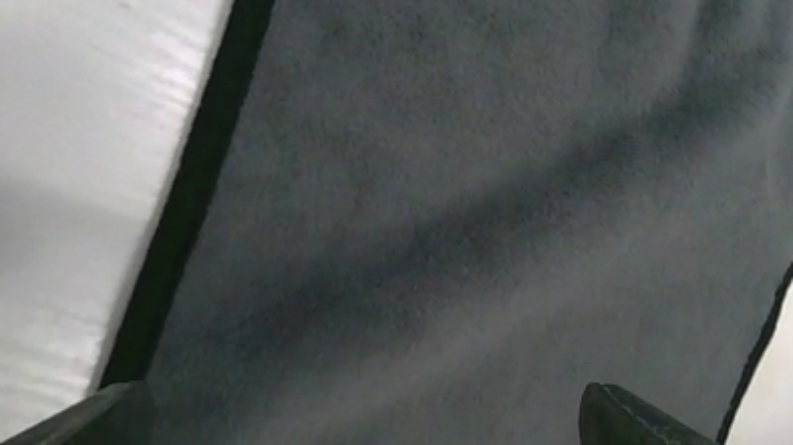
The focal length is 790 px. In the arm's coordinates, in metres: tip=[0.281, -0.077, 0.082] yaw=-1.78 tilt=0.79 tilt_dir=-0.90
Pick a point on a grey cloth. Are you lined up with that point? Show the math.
Grey cloth: pixel (548, 113)
Spot straight below the gripper: (223, 301)
Gap right in the picture ≈ 0.110 m
Gap up in the picture ≈ 0.044 m
Picture right, in the arm's axes = (cos(yaw), sin(yaw)) = (cos(-1.78), sin(-1.78)) = (-0.208, -0.978)
Picture up, in the arm's axes = (-sin(yaw), cos(yaw)) = (0.978, -0.208)
Move = gap right × picture right + gap up × picture up = 0.110 × (-0.208, -0.978) + 0.044 × (0.978, -0.208) = (0.020, -0.117) m
Goal = tip + move = (0.281, -0.077) + (0.020, -0.117) = (0.301, -0.194) m
Length of the move = √(0.020² + (-0.117)²) = 0.119 m
Lined up (within 0.02 m)? 0.119 ≥ 0.02, so no
